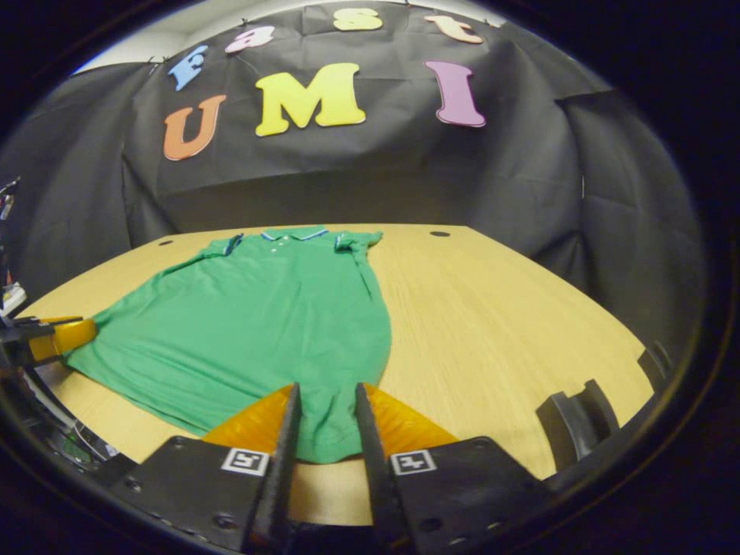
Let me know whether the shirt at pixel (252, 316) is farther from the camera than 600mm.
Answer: no
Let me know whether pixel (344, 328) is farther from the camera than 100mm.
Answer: yes
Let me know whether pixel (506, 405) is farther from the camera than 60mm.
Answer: yes
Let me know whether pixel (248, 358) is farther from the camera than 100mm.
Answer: yes
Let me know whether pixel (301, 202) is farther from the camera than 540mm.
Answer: yes
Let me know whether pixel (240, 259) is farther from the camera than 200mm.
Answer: yes
